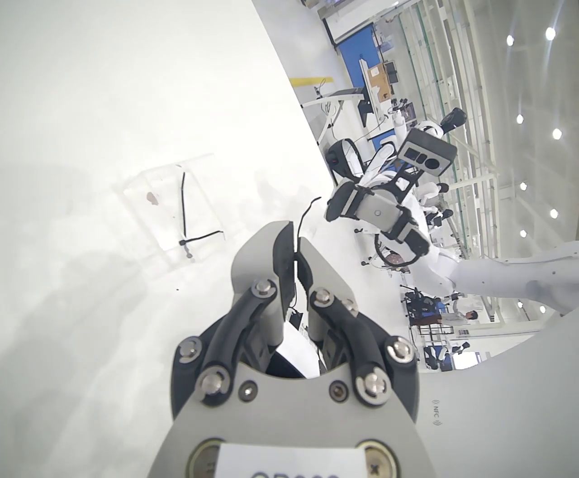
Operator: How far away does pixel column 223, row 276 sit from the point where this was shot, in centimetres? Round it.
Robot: about 28 centimetres
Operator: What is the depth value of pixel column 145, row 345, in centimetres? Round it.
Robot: about 19 centimetres
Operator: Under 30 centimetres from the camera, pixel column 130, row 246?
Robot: yep
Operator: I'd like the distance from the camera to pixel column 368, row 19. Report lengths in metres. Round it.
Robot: about 4.19 metres
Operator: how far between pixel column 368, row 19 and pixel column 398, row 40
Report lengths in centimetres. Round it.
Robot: about 82 centimetres
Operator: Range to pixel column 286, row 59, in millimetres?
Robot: about 2497 millimetres
